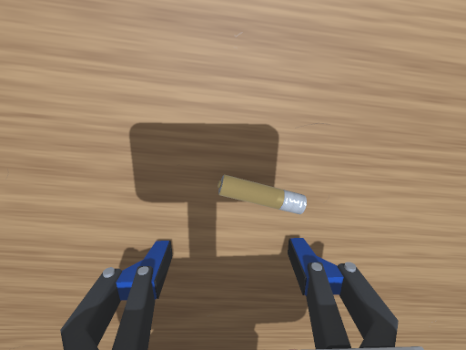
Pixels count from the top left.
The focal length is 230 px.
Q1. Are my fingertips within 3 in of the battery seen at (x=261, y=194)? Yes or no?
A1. yes

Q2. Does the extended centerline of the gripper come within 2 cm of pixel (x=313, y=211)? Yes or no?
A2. no

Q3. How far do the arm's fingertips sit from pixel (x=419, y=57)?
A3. roughly 13 cm

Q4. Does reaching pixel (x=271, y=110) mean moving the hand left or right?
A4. right

